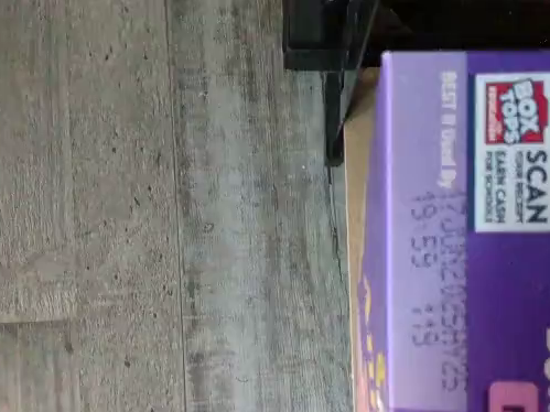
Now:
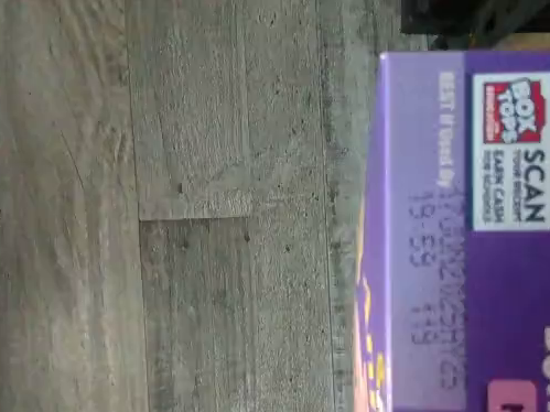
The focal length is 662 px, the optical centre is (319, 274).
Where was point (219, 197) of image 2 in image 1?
[32, 294]
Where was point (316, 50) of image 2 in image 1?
[169, 92]
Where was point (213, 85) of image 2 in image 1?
[25, 142]
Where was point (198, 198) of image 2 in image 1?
[3, 296]
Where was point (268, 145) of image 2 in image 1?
[101, 222]
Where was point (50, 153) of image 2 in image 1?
out of view
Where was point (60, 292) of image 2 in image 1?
out of view
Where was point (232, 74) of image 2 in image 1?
[51, 127]
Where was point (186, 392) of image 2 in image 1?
out of view
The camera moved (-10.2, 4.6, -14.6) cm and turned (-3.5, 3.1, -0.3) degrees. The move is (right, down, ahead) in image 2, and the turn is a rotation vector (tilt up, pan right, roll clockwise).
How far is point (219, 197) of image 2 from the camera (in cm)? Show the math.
Match in image 1: (32, 294)
Lens distortion: small
Corrected for the turn = (32, 294) rotated by (3.5, -3.1, 0.3) degrees = (-12, 252)
Shift in x = -12 - 219 = -231 px
Pixels from centre = -12 - 319 = -331 px
Depth = (focal length · move right - pixels from centre · move ahead) / shift = (662 · (-10.2) - (-331) · (-14.6)) / (-231) = (-6752.4 - 4832.6) / (-231) = -11585 / (-231) = 50.2 cm
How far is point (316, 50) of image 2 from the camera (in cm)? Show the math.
Match in image 1: (169, 92)
Lens distortion: small
Corrected for the turn = (169, 92) rotated by (3.5, -3.1, 0.3) degrees = (129, 44)
Shift in x = 129 - 316 = -187 px
Pixels from centre = 129 - 319 = -190 px
Depth = (focal length · move right - pixels from centre · move ahead) / shift = (662 · (-10.2) - (-190) · (-14.6)) / (-187) = (-6752.4 - 2774) / (-187) = -9526.4 / (-187) = 50.9 cm
